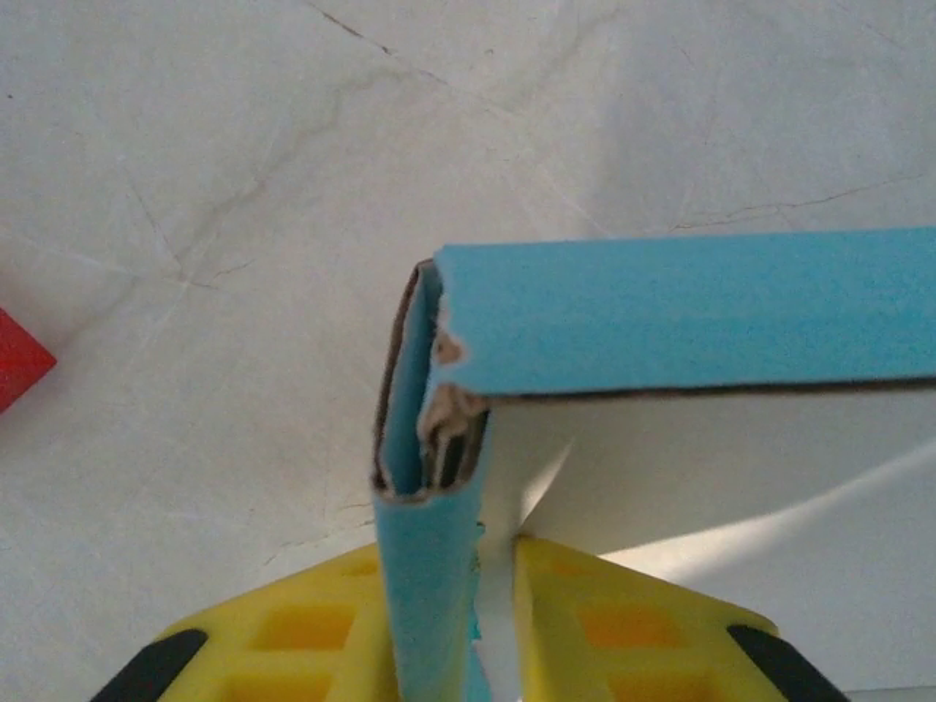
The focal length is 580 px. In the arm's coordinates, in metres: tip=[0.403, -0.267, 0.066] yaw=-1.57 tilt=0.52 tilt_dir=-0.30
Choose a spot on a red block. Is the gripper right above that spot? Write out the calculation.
Red block: pixel (27, 361)
Where the gripper would land: (432, 509)
Offset right in the image ≈ -0.085 m
Offset up in the image ≈ 0.035 m
Image right, in the arm's axes = (cos(yaw), sin(yaw)) = (cos(-1.57), sin(-1.57)) = (0.001, -1.000)
Image up, in the arm's axes = (-sin(yaw), cos(yaw)) = (1.000, 0.001)
Move = offset right * image right + offset up * image up = -0.085 * (0.001, -1.000) + 0.035 * (1.000, 0.001) = (0.035, 0.085) m
New position = tip + move = (0.403, -0.267) + (0.035, 0.085) = (0.438, -0.182) m
Length of the move = sqrt(0.035^2 + 0.085^2) = 0.092 m
Lined up (within 0.02 m)? 0.092 >= 0.02, so no
